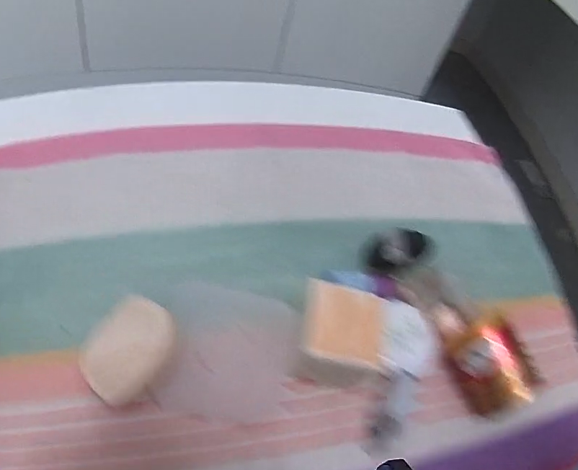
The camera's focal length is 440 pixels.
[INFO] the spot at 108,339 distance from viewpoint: 240 millimeters
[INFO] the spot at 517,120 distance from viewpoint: 1555 millimeters
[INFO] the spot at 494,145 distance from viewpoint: 1408 millimeters
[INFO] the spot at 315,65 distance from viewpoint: 1129 millimeters
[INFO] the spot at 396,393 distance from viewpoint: 265 millimeters
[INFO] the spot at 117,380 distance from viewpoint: 227 millimeters
